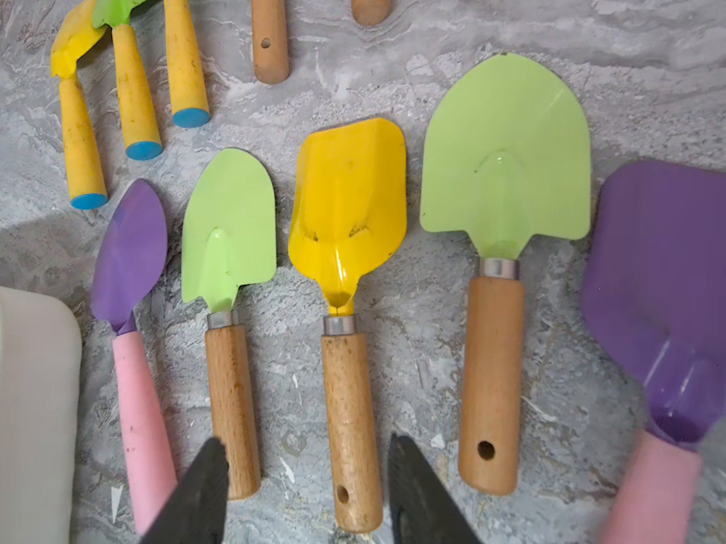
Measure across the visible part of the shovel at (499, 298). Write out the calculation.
Actual size ≈ 19.3 cm
Edge pixels: (488, 492), (515, 55)
Apparent size = √((515 - 488)² + (492 - 55)²) = 438 px
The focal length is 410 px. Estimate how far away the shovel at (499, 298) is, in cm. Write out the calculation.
Depth = focal length × actual size / apparent size = 410 × 19.3 / 438 = 18.1 cm
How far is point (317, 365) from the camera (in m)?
0.226
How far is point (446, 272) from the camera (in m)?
0.208
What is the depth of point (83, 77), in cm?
37.4
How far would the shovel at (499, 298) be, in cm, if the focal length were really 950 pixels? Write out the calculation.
Depth = focal length × actual size / apparent size = 950 × 19.3 / 438 = 41.9 cm
